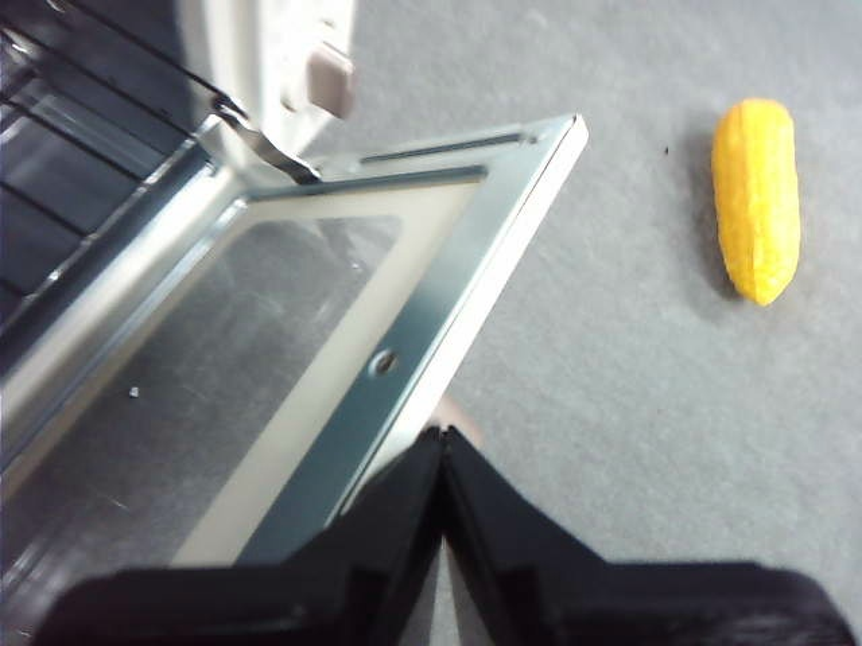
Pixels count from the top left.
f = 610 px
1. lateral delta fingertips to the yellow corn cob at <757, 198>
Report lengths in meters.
It's 0.178 meters right.
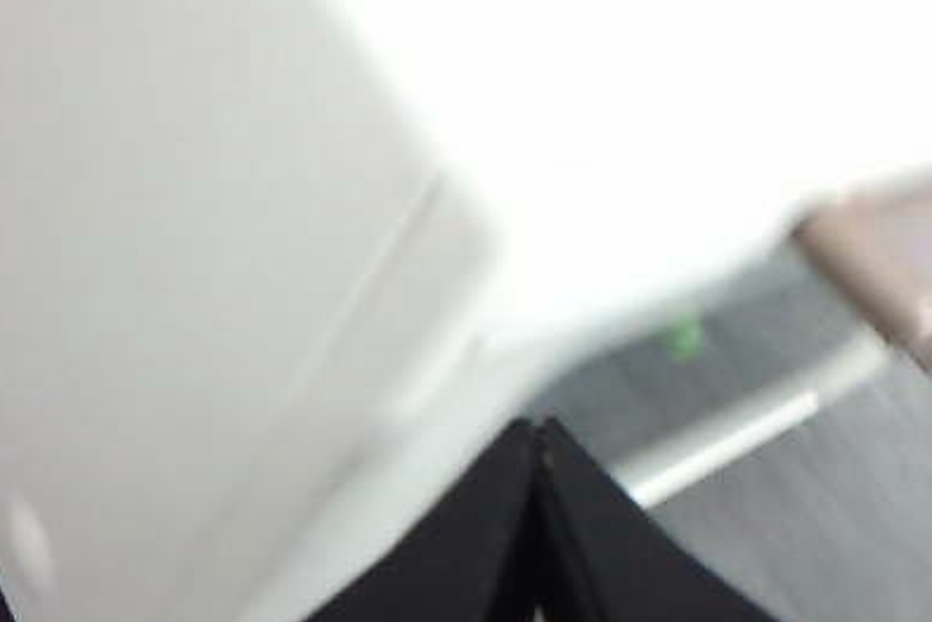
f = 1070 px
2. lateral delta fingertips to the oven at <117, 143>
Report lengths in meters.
It's 0.066 meters left.
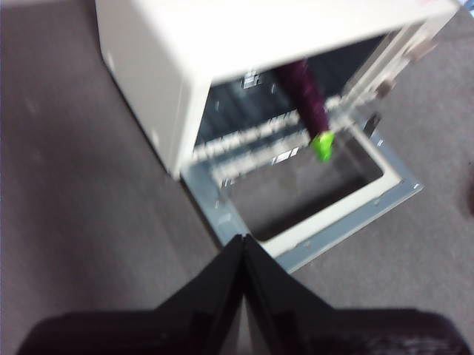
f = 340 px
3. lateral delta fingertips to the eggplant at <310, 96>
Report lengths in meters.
It's 0.078 meters right.
